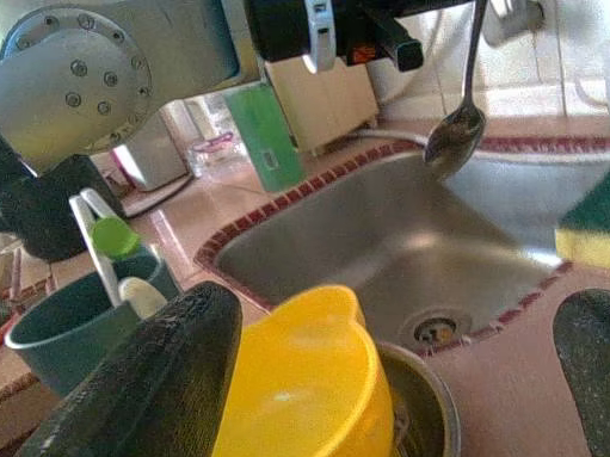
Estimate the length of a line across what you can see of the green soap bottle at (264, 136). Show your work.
Real size ≈ 5.8 cm
Edges: (246, 145), (287, 127)
Apparent size = sqrt((287 - 246)^2 + (145 - 127)^2) = 45 px
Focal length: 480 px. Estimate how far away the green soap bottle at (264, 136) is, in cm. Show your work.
Distance from the camera = focal length * real size / apparent size = 480 * 5.8 / 45 = 61.9 cm
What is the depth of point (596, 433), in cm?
8.4
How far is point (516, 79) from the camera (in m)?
0.559
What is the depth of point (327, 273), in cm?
65.3
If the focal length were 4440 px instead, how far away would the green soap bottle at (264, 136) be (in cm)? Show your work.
Distance from the camera = focal length * real size / apparent size = 4440 * 5.8 / 45 = 572.3 cm
